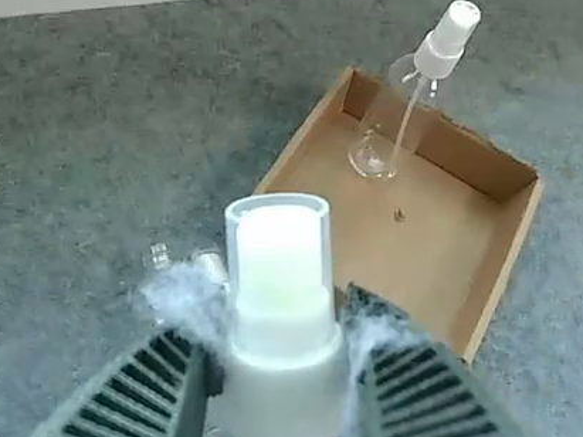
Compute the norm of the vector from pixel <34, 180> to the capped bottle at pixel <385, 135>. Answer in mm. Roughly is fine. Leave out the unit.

226

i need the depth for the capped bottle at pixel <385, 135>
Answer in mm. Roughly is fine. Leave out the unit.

420

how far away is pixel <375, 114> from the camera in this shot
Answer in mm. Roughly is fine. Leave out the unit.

421

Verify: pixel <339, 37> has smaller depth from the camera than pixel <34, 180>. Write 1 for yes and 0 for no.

0

